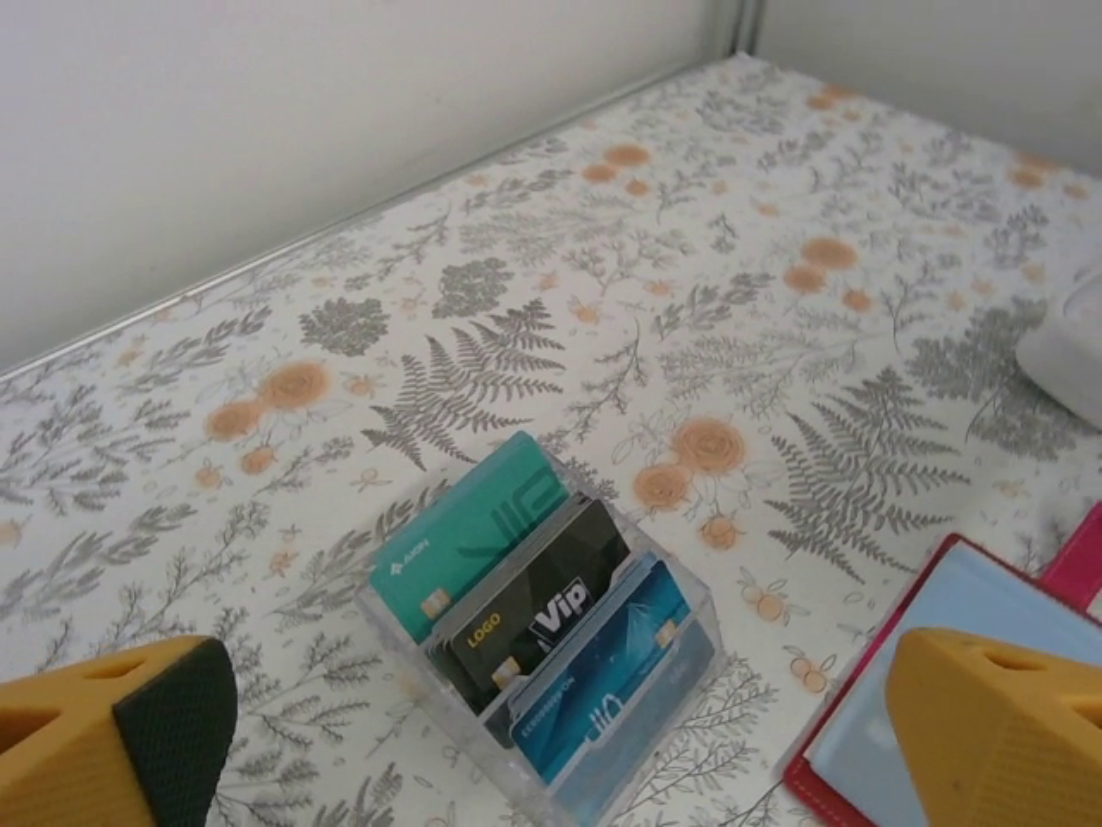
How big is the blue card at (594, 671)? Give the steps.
Real size ≈ 8.9 cm
Edges: (527, 756), (671, 576)
Apparent size = √((671 − 527)² + (756 − 576)²) = 231 px
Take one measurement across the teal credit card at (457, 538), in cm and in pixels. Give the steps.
Real size ≈ 9.0 cm
Edges: (390, 606), (543, 454)
Apparent size = √((543 − 390)² + (606 − 454)²) = 216 px
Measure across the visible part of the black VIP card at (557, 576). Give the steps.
Real size ≈ 8.6 cm
Edges: (462, 672), (612, 522)
Apparent size = √((612 − 462)² + (672 − 522)²) = 212 px
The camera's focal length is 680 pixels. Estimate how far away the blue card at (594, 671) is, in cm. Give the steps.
Depth = focal length × real size ÷ apparent size = 680 × 8.9 ÷ 231 = 26.2 cm
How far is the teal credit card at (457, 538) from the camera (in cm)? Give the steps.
Depth = focal length × real size ÷ apparent size = 680 × 9.0 ÷ 216 = 28.3 cm
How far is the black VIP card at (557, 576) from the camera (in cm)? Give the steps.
Depth = focal length × real size ÷ apparent size = 680 × 8.6 ÷ 212 = 27.6 cm
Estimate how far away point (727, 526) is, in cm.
34.9
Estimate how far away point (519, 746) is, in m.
0.238
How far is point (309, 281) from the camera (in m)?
0.486
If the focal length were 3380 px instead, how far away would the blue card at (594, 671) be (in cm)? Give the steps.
Depth = focal length × real size ÷ apparent size = 3380 × 8.9 ÷ 231 = 130.2 cm
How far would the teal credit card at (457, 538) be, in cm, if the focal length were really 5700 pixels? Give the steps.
Depth = focal length × real size ÷ apparent size = 5700 × 9.0 ÷ 216 = 237.5 cm
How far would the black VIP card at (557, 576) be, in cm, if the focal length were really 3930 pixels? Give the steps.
Depth = focal length × real size ÷ apparent size = 3930 × 8.6 ÷ 212 = 159.4 cm
